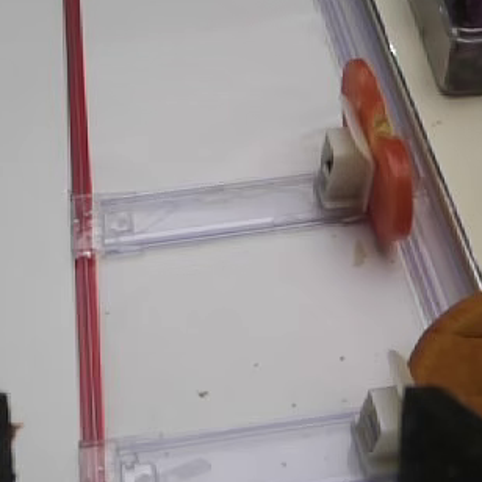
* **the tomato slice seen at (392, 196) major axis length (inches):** 2.0
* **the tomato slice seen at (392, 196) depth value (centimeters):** 34.8
